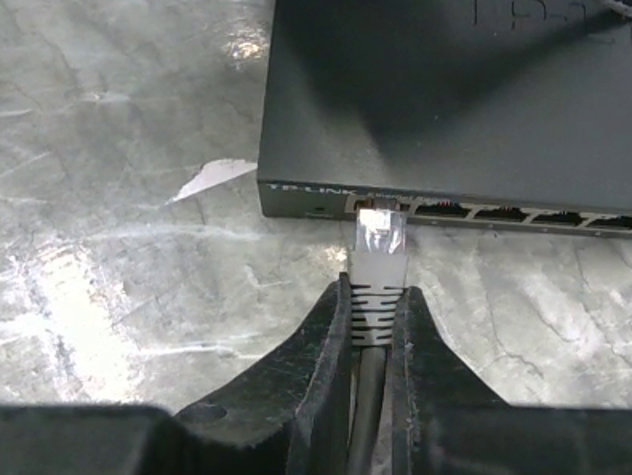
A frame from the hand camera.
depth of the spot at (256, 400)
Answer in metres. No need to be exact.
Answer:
about 0.08 metres
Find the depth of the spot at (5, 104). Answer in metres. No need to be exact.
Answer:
about 0.17 metres
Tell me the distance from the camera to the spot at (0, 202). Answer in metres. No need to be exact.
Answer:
about 0.16 metres
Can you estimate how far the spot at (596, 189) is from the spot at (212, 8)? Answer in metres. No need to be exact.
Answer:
about 0.11 metres
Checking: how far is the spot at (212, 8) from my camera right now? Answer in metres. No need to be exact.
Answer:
about 0.18 metres
